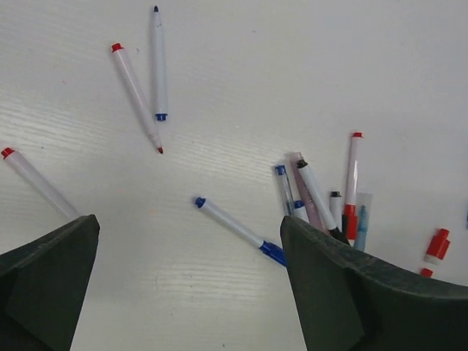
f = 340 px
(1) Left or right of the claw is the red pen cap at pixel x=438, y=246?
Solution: right
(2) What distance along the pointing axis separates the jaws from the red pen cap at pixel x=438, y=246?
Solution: 0.097 m
